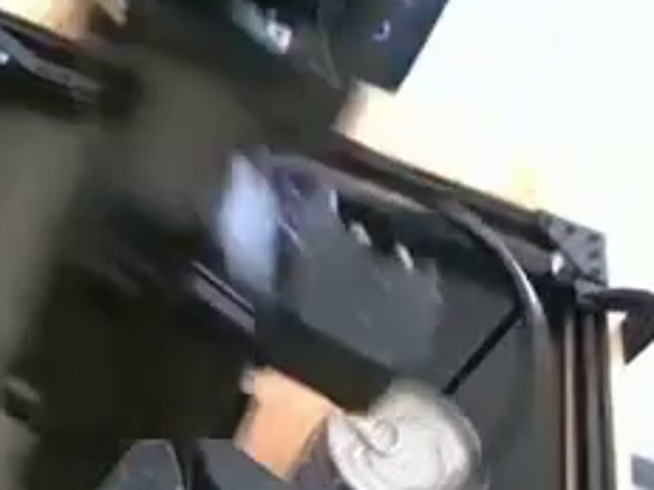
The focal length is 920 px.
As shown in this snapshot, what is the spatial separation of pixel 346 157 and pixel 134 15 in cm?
54.8

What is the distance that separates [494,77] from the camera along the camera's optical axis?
2730 mm

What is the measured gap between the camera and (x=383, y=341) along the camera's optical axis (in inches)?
12.86

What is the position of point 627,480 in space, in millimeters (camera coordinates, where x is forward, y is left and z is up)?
(676, -200, -163)

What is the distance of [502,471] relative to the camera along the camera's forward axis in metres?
0.65

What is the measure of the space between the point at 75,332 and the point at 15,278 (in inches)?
16.16

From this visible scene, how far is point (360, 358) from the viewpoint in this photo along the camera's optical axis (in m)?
0.32

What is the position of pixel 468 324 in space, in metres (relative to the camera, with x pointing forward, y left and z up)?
(0.738, -0.103, -0.062)

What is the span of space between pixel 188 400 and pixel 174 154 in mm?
64

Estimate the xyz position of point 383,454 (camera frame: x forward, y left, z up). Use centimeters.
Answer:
(47.8, -2.7, -10.7)

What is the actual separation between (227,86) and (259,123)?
1.3 cm

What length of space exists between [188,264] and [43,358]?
45 millimetres

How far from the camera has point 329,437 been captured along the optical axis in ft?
1.54

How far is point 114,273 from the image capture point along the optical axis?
0.711 ft

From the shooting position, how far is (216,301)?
227mm

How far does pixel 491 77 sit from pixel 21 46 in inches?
83.27

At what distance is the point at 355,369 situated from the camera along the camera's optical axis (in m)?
0.32

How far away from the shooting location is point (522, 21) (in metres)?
3.02
